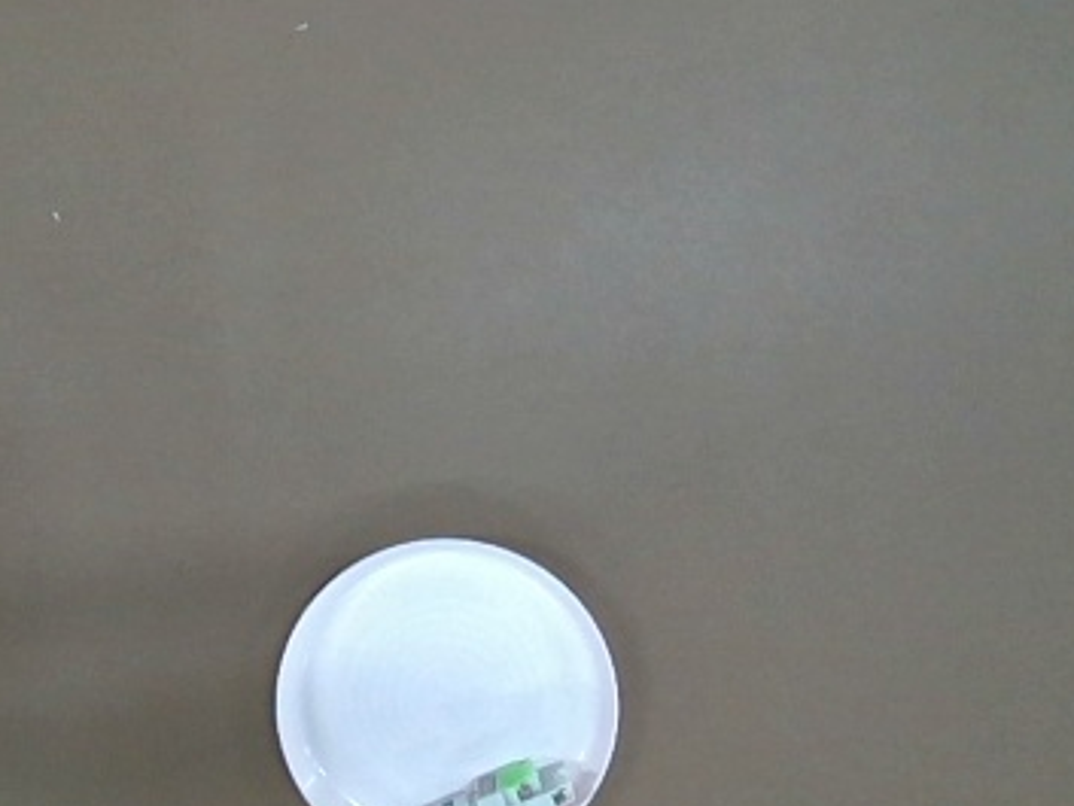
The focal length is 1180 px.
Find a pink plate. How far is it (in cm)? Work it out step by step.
Location: (406, 673)
Edge pixels: (275, 707), (619, 707)
Size in pixels = 619 - 275 = 344 px
Real size: about 18.6 cm
Depth = focal length * real size / size in pixels = 1180 * 18.6 / 344 = 63.8 cm
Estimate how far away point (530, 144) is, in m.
0.624
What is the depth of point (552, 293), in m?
0.629
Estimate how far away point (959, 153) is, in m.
0.615
